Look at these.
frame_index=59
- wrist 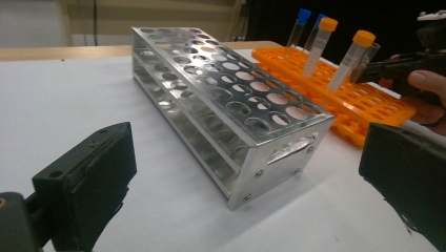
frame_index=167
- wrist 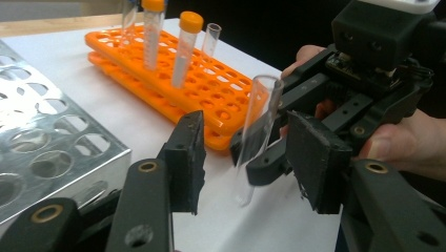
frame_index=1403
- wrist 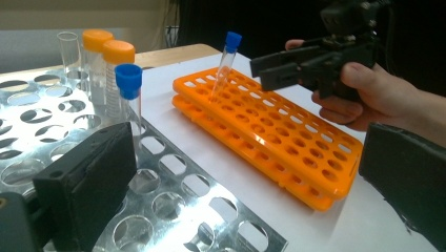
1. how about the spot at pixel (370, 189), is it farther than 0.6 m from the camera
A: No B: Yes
A
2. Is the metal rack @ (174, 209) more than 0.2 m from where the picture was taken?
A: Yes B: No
B
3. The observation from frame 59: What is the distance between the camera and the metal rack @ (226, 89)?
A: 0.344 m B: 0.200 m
B
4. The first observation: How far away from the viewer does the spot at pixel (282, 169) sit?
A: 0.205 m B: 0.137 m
A
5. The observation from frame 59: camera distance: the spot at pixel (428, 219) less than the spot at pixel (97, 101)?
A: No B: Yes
B
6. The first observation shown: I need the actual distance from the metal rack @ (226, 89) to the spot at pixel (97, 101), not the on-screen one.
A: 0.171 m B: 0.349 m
A
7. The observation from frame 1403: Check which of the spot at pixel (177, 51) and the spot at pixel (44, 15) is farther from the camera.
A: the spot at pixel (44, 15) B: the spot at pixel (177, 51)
A
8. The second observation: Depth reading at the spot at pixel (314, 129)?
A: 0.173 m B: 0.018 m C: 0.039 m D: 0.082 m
D
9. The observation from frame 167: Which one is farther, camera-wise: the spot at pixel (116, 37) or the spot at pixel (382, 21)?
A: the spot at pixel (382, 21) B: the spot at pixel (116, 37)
B
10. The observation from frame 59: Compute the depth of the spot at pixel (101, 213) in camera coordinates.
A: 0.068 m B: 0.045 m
A
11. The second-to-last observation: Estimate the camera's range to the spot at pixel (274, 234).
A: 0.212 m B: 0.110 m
A
